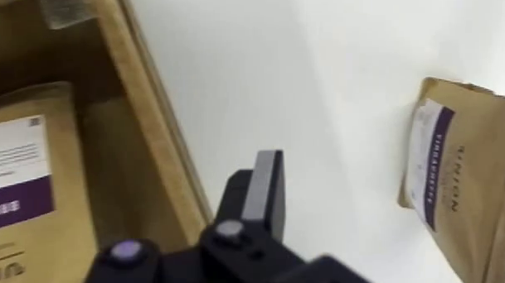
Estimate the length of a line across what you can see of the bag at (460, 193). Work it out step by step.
Real size ≈ 12.2 cm
Edge pixels: (445, 256), (487, 90)
Apparent size = √((487 − 445)² + (256 − 90)²) = 171 px
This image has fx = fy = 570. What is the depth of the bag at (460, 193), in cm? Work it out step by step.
Distance = focal length × real size ÷ apparent size = 570 × 12.2 ÷ 171 = 40.7 cm
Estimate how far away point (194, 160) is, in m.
0.459
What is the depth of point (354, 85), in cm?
48.6
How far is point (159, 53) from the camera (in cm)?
43.6
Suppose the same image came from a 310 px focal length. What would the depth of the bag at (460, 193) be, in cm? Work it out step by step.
Distance = focal length × real size ÷ apparent size = 310 × 12.2 ÷ 171 = 22.1 cm
